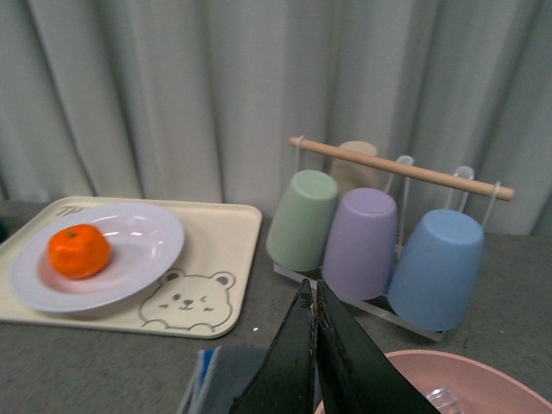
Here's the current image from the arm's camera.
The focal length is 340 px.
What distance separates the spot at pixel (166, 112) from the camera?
Approximately 20.0 inches.
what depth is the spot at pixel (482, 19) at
Approximately 16.7 inches.
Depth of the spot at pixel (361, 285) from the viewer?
Approximately 14.4 inches.
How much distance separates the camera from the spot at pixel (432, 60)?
Approximately 19.2 inches.
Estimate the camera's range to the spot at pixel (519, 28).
Approximately 16.8 inches.
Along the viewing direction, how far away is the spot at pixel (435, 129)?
Approximately 20.8 inches.
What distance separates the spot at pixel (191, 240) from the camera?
Approximately 21.5 inches.
